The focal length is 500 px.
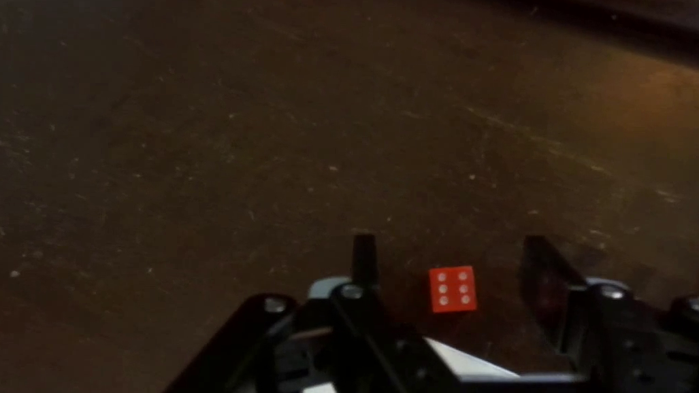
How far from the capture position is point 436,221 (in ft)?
0.623

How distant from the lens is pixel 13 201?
21.8 centimetres

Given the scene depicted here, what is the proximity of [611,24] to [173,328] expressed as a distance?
0.208m

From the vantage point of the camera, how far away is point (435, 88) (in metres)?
0.200

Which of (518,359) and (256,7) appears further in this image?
(256,7)

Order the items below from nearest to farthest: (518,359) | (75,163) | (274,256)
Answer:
(518,359) < (274,256) < (75,163)

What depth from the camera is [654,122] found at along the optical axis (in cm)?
18.5

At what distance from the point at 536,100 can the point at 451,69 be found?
3.5 centimetres

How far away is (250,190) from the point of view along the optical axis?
203 millimetres

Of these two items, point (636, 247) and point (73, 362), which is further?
point (73, 362)

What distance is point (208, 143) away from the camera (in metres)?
0.210

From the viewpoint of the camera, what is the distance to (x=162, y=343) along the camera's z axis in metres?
0.196

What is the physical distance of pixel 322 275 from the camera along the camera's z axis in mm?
192

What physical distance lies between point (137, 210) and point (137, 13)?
8.9 cm

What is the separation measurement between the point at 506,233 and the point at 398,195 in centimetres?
4.3

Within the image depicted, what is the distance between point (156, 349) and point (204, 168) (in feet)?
0.245

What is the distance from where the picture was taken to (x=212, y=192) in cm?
20.5

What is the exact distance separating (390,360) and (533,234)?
0.113 meters

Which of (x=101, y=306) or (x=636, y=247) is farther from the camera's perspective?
(x=101, y=306)

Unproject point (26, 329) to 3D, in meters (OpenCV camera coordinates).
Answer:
(-0.133, 0.055, 0.206)

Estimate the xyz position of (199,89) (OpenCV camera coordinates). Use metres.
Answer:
(-0.064, -0.046, 0.215)

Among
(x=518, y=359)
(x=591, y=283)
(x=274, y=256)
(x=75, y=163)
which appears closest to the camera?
(x=591, y=283)

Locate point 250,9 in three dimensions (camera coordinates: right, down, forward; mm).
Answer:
(-43, -81, 218)
